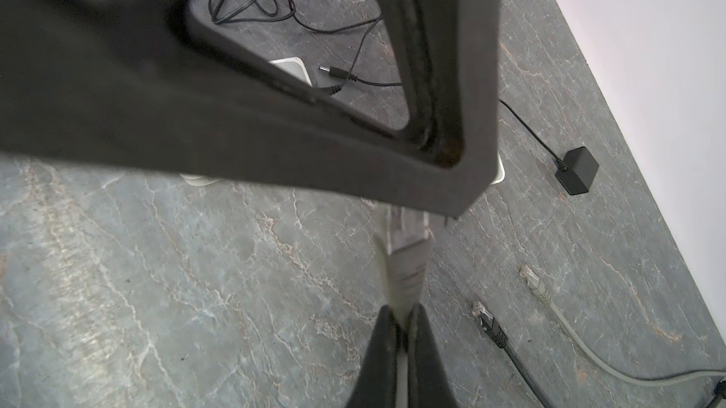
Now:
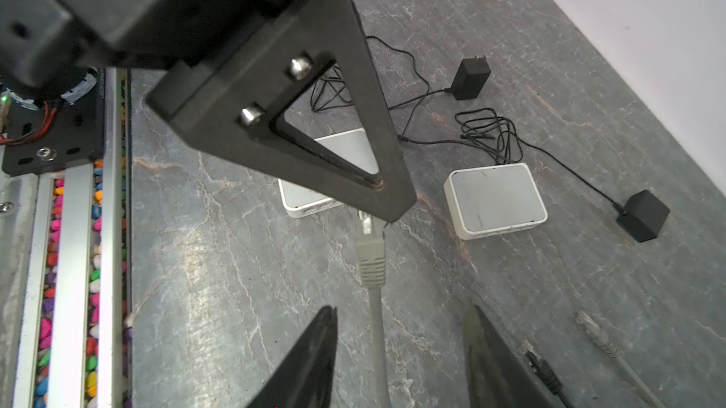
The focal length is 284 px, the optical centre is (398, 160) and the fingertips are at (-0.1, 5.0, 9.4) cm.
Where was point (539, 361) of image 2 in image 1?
[490, 320]
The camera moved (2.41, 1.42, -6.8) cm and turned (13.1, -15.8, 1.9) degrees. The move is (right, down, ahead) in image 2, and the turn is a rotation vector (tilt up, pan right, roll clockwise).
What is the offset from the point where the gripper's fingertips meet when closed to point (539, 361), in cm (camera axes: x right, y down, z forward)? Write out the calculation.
Same point in image 1: (490, 320)
Lens distortion: small
Corrected for the turn = (490, 320) rotated by (-13.1, 15.8, -1.9) degrees = (629, 454)
Parallax in y = 454 - 361 = 93 px
Pixels from centre = 454 - 160 = 294 px
Depth = (focal length · move down - pixels from centre · move ahead) / parallax = (284 · 1.42 - 294 · (-6.8)) / 93 = (403.28 - (-1999.2)) / 93 = 2402.48 / 93 = 25.8 cm
Right of the camera ≈ 12.8 cm
Down from the camera ≈ 17.2 cm
From the fingertips = (right, down, depth) - fingertips = (12.8, 17.2, 25.8) - (-0.1, 5.0, 9.4) = (12.9, 12.2, 16.4) cm
Between the fingers? no
